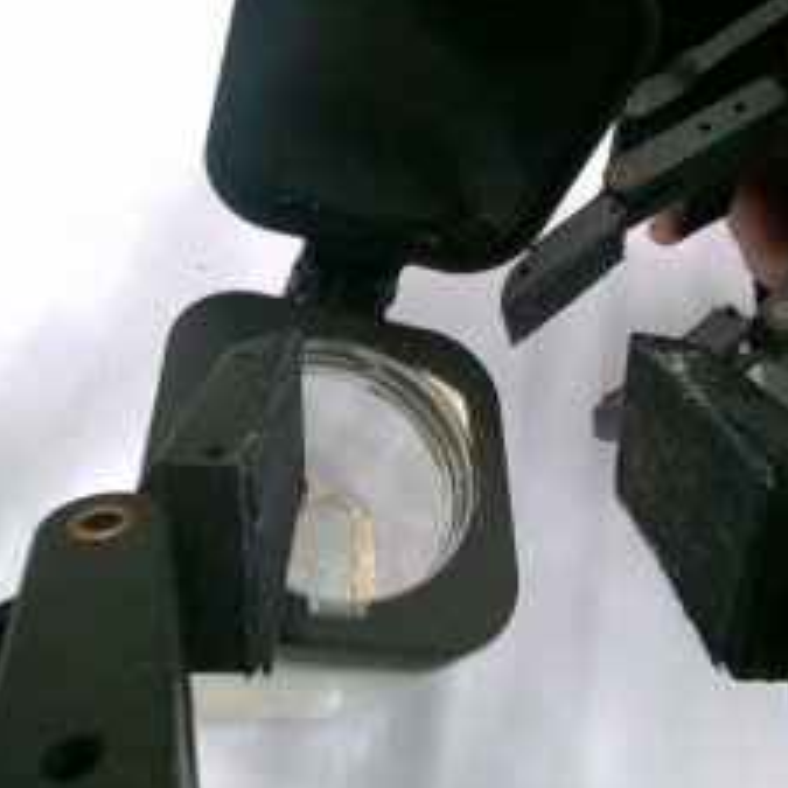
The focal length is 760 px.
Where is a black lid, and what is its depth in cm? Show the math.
Position in the image: (422, 89)
Opposite edges: (215, 115), (611, 115)
Span in the image = 611 - 215 = 396 px
Physical span ≈ 7.5 cm
Distance from the camera = focal length × physical span / span in the image = 760 × 7.5 / 396 = 14.4 cm
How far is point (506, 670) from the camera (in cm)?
22.9
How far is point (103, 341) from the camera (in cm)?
23.9
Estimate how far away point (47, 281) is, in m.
0.243
